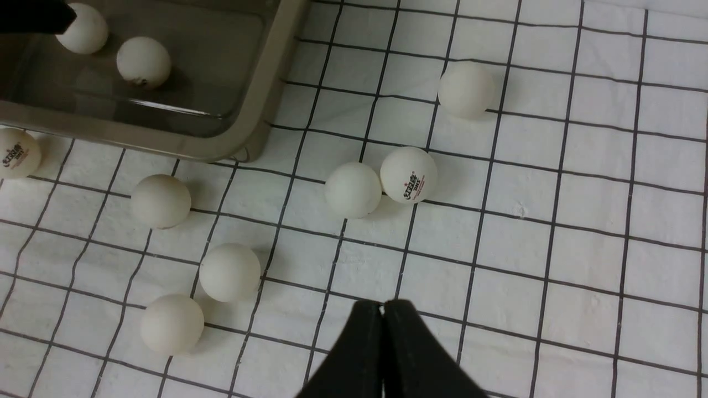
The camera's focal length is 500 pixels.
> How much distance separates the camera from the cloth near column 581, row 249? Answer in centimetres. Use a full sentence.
In this image, the depth of the cloth near column 581, row 249 is roughly 34.0 cm.
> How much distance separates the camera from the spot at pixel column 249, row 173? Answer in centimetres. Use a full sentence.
Along the camera's viewing axis, the spot at pixel column 249, row 173 is 38.6 cm out.
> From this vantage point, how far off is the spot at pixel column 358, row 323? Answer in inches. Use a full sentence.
From the viewpoint of this photo, the spot at pixel column 358, row 323 is 4.0 in away.
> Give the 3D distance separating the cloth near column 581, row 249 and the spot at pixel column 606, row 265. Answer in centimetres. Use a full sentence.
The vector from the cloth near column 581, row 249 to the spot at pixel column 606, row 265 has a length of 1.8 cm.
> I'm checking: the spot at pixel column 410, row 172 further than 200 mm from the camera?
Yes.
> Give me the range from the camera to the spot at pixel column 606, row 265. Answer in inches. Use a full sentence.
Looking through the camera, the spot at pixel column 606, row 265 is about 13.2 in away.
